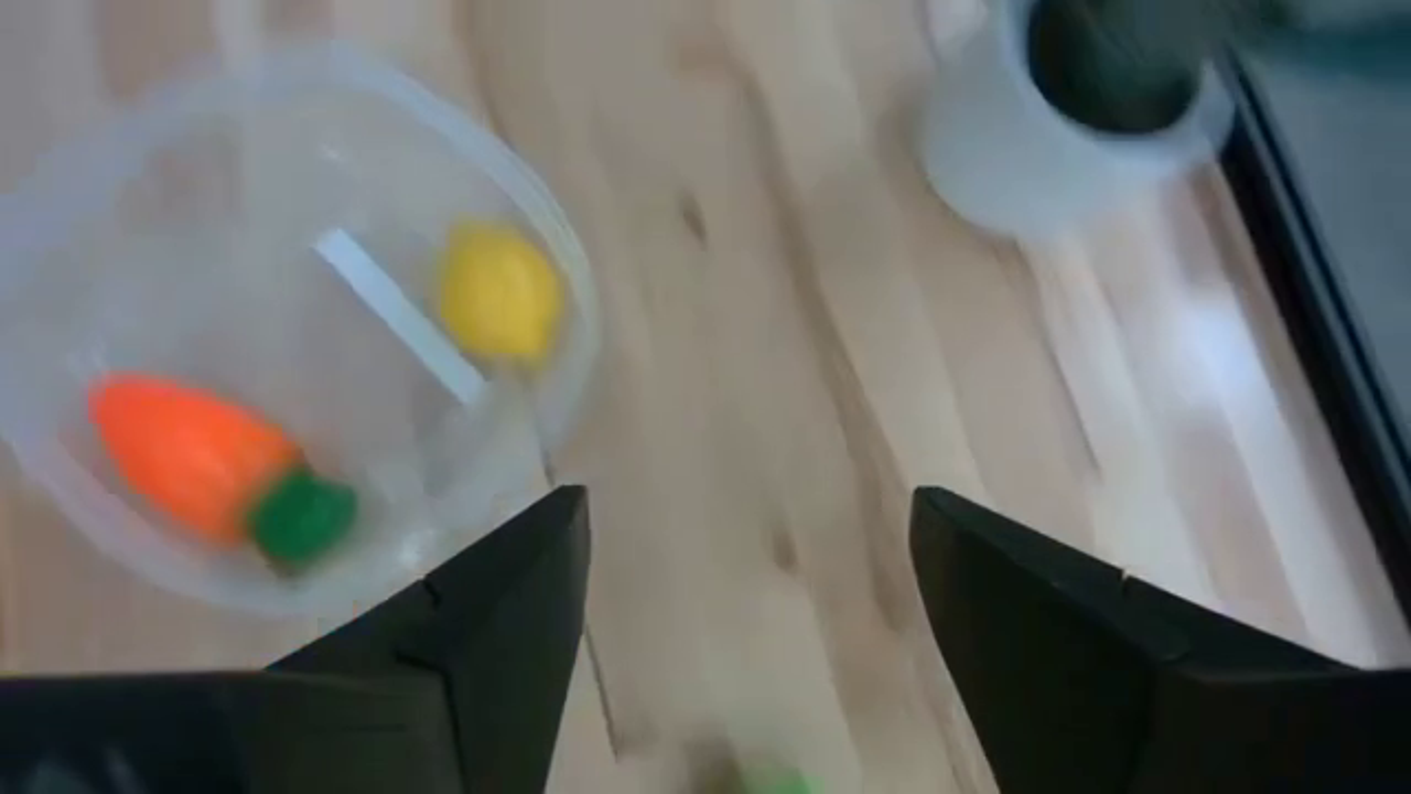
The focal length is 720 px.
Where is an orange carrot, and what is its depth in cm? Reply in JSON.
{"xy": [188, 451], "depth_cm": 21.9}
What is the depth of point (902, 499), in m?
0.300
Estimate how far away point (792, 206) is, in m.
0.319
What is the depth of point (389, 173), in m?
0.285
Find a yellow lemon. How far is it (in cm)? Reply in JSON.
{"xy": [501, 290], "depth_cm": 24.4}
